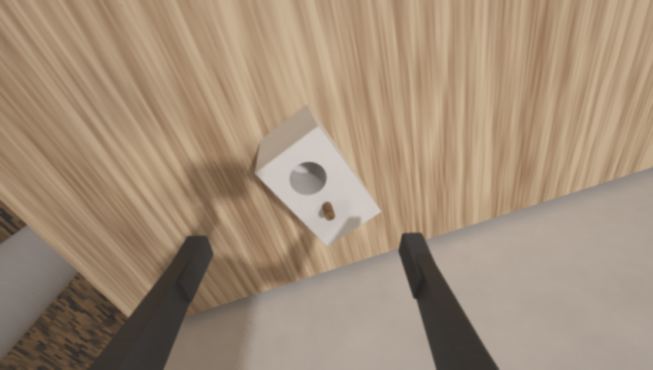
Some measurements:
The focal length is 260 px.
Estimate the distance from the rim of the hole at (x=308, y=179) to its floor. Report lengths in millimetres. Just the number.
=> 36
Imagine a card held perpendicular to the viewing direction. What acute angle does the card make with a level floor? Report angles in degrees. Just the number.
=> 30
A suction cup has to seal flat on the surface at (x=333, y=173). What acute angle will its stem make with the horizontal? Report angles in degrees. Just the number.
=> 90
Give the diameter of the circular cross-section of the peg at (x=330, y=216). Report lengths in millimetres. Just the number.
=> 7
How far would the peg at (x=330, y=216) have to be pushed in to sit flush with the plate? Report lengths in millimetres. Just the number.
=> 13
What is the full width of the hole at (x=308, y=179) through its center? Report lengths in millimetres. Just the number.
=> 24
